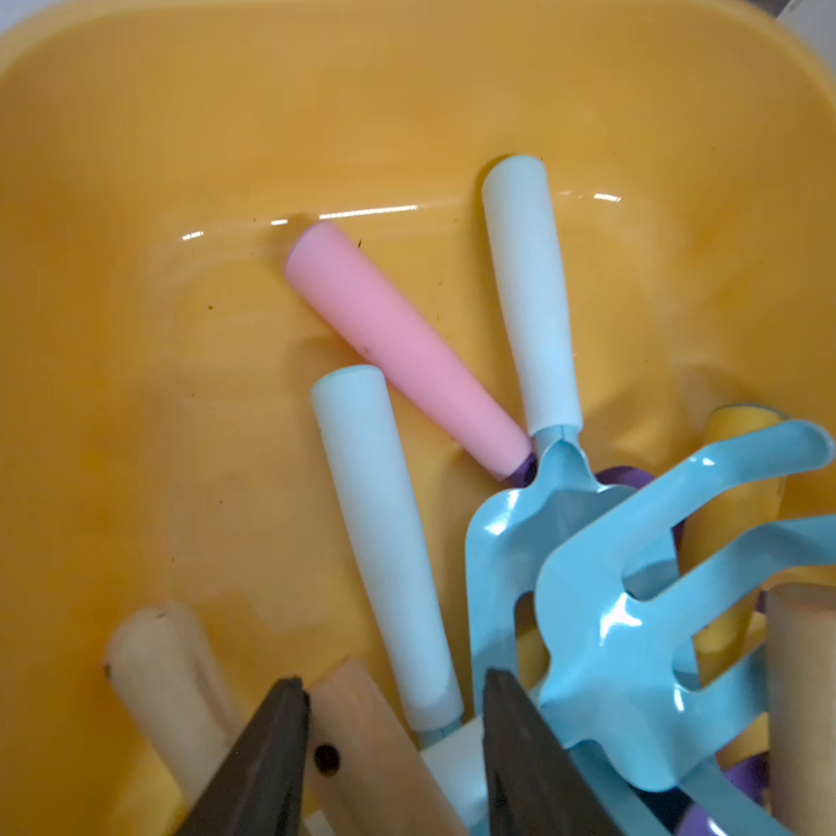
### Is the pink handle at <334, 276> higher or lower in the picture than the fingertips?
Higher.

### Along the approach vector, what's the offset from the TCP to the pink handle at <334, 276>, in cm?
Approx. 8 centimetres.

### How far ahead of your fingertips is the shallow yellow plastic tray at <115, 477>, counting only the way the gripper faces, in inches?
Approx. 2 inches.

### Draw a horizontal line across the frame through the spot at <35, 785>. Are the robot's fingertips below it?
No.

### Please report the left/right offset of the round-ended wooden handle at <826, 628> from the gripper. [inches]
Right 4 inches.

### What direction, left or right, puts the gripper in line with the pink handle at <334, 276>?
Left.

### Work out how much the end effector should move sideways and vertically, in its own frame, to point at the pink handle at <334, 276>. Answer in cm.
Left 2 centimetres and up 6 centimetres.

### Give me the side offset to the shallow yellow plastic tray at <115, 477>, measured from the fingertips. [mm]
Left 80 millimetres.

